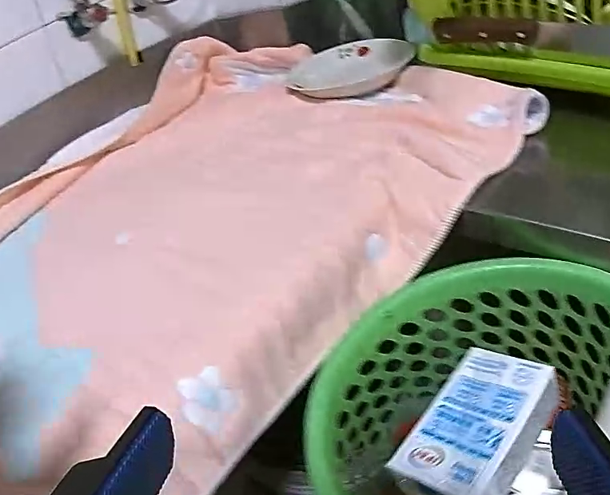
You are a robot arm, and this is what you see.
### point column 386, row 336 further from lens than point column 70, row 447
yes

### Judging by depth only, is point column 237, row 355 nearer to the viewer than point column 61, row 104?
yes

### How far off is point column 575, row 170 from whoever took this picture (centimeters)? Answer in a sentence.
The camera depth at point column 575, row 170 is 38.7 centimetres.

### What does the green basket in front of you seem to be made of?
Plastic

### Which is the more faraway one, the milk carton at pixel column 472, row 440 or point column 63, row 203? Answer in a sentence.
Of the milk carton at pixel column 472, row 440 and point column 63, row 203, the more remote from the camera is point column 63, row 203.

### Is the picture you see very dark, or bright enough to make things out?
Bright enough to make things out

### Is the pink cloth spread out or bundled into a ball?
Mostly spread out

